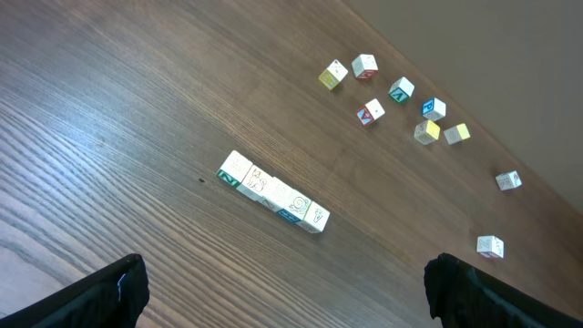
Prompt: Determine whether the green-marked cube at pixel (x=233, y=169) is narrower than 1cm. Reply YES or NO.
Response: NO

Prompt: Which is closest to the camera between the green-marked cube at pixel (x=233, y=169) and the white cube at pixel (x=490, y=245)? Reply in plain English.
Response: The nearer one is the green-marked cube.

